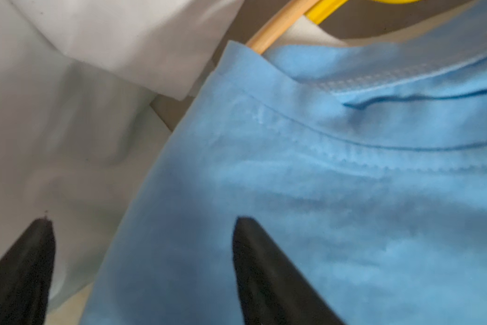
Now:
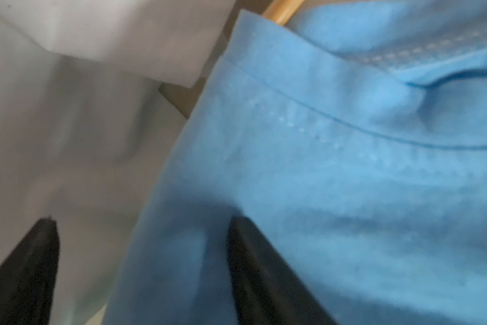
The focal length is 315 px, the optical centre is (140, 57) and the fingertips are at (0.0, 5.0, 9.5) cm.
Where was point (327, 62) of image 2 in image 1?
[288, 82]
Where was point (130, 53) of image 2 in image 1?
[137, 67]
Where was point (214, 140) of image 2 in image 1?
[202, 130]
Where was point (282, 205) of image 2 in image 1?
[252, 188]
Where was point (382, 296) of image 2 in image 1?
[329, 264]
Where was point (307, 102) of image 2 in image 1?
[272, 106]
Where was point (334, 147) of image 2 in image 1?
[291, 140]
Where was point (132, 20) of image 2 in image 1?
[143, 40]
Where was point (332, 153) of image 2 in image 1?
[290, 145]
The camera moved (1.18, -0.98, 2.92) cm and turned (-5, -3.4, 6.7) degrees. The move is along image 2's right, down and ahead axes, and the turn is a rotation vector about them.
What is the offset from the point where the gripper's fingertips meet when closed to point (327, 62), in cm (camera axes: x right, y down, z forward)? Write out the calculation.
Match in image 1: (288, 82)
Lens distortion: small, but non-square pixels can throw off triangulation
Estimated depth: about 8.7 cm
Right of the camera = (x - centre x) * depth / focal length = (327 - 140) * 8.7 / 315 = 5.2 cm
Down from the camera = (y - centre y) * depth / focal length = (62 - 57) * 8.7 / 315 = 0.1 cm
From the fingertips = (right, down, depth) - fingertips = (5.2, 0.1, 8.7) - (0.0, 5.0, 9.5) = (5.2, -4.9, -0.8) cm
Between the fingers? no
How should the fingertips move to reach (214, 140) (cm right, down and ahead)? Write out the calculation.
Match in image 1: (202, 130)
Lens distortion: small
Without the rotation = (202, 130) rotated by (5, 3.4, -6.7) degrees = (227, 94)
Parallax in y = 94 - 140 = -46 px
Pixels from centre = 94 - 57 = 37 px
Depth = (focal length * move down - pixels from centre * move ahead) / parallax = (315 * (-0.98) - 37 * 2.92) / (-46) = (-308.7 - 108.04) / (-46) = -416.74 / (-46) = 9.1 cm
Right of the camera: about 2.1 cm
Down from the camera: about 2.2 cm
From the fingertips = (right, down, depth) - fingertips = (2.1, 2.2, 9.1) - (0.0, 5.0, 9.5) = (2.1, -2.8, -0.4) cm
Between the fingers? no
